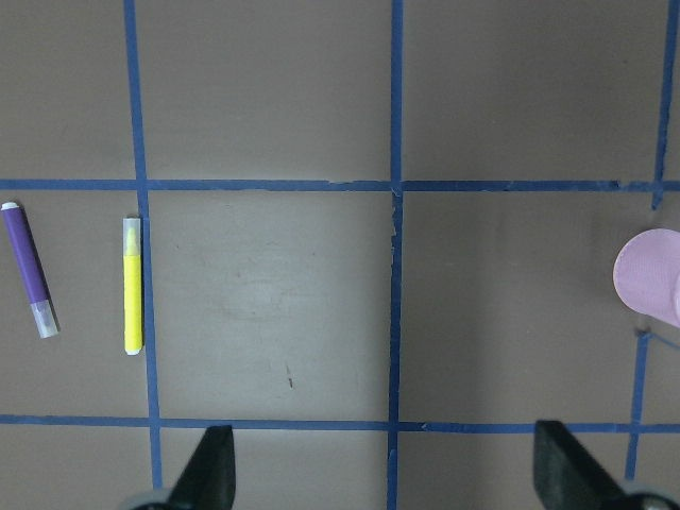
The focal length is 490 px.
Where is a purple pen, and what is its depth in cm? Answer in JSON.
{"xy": [13, 213], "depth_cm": 46.2}
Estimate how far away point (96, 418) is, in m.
0.500
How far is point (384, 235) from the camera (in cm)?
46.8
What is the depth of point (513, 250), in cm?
46.7
